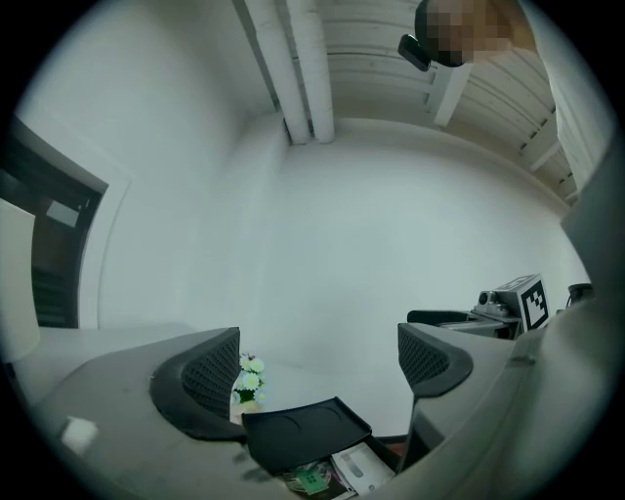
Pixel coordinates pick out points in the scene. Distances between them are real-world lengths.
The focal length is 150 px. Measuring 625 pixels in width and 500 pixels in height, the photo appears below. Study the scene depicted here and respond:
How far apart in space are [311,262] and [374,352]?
641 mm

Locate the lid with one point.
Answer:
(305, 430)

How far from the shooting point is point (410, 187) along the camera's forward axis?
88.1cm

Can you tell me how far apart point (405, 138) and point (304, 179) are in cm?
99.7

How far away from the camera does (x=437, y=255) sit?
75.2 centimetres

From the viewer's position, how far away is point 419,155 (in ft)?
3.047

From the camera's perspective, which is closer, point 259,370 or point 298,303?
point 259,370

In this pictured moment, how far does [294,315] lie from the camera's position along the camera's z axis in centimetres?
82.3

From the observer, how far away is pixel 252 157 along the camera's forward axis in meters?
0.921

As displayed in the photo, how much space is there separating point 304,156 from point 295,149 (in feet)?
0.451

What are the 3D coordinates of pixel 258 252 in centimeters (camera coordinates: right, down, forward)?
(-36.0, 1.5, 92.3)

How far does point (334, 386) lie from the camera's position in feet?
1.420

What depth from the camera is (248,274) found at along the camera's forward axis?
842 millimetres

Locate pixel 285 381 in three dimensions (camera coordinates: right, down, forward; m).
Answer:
(-0.104, 0.489, 0.436)

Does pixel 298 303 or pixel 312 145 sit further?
pixel 312 145

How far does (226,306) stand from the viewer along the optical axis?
0.686m

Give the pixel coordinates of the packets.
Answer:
(312,478)

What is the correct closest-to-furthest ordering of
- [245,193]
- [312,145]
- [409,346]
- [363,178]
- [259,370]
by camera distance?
[409,346], [259,370], [245,193], [363,178], [312,145]

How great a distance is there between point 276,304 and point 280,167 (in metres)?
1.025
